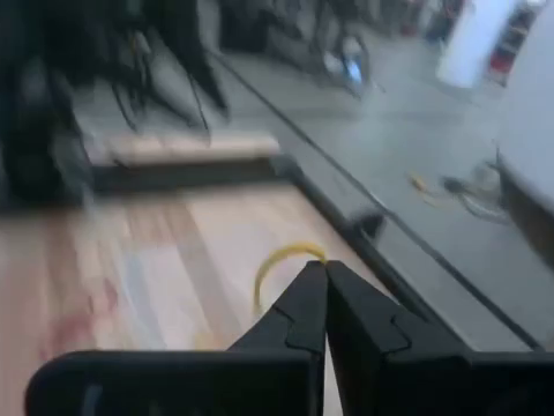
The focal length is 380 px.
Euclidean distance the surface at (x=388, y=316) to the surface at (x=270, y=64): 4.86 m
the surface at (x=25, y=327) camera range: 0.33 m
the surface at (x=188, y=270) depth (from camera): 0.42 m
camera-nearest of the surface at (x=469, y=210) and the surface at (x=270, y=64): the surface at (x=469, y=210)
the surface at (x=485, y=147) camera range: 3.71 m
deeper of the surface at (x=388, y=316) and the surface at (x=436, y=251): the surface at (x=436, y=251)
